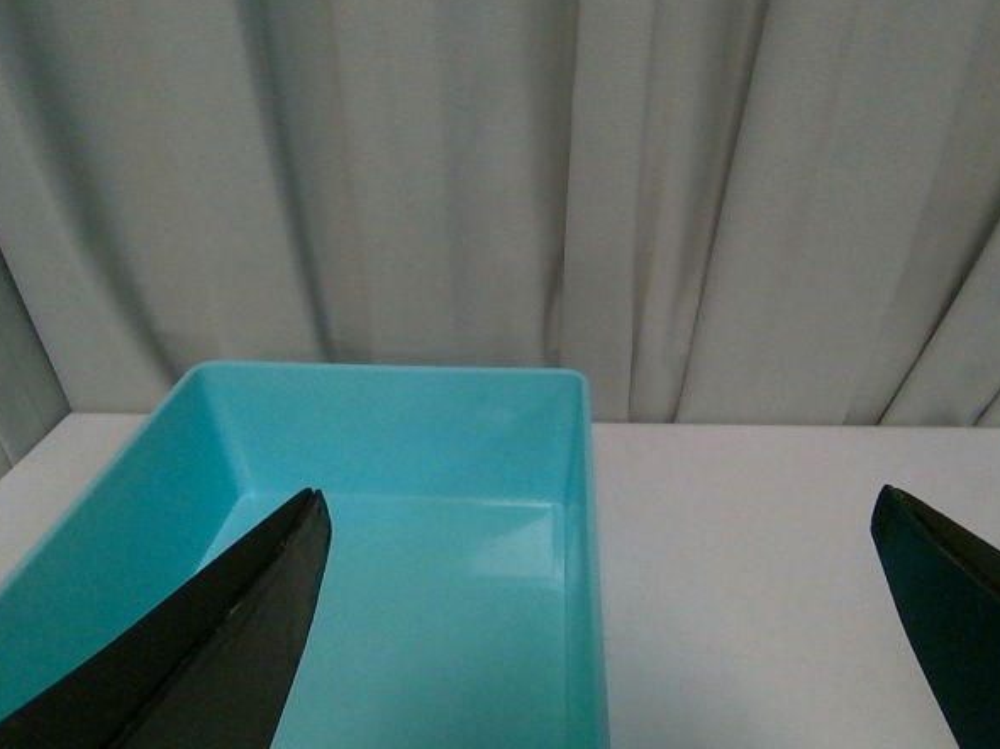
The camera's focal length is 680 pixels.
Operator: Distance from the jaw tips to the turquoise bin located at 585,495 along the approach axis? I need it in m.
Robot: around 0.161 m
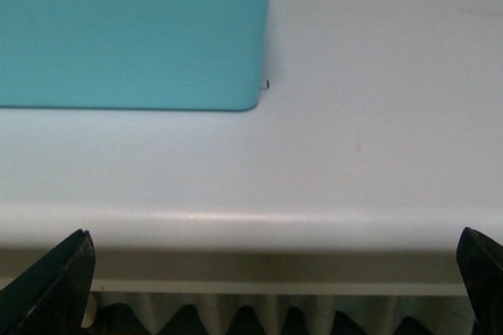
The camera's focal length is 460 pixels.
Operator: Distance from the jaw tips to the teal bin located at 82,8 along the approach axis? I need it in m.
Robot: around 0.197 m
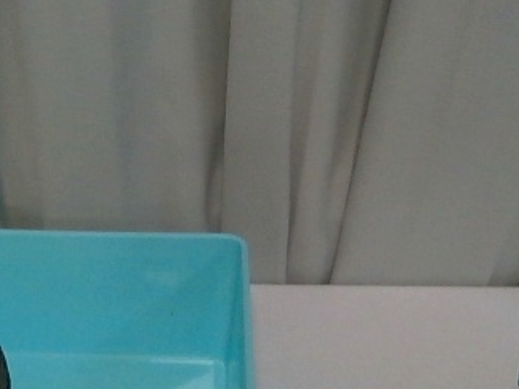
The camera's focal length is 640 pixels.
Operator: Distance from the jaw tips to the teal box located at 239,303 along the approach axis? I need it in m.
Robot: around 0.223 m
